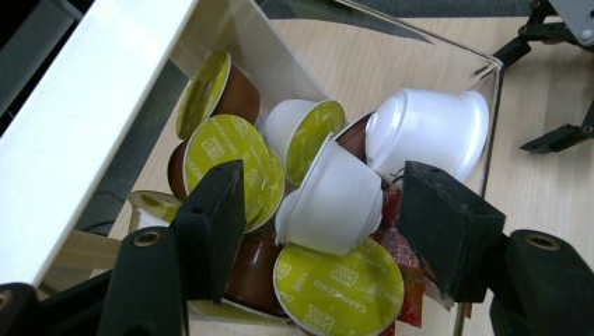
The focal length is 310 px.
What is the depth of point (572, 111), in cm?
28.6
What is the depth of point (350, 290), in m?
0.119
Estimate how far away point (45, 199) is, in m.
0.096
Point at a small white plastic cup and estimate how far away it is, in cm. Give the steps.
Position in the image: (427, 125)
Endpoints: (366, 135), (486, 135)
Apparent size = 486 - 366 = 120 px
Physical size ≈ 4.4 cm
Depth = focal length · physical size / apparent size = 310 · 4.4 / 120 = 11.4 cm
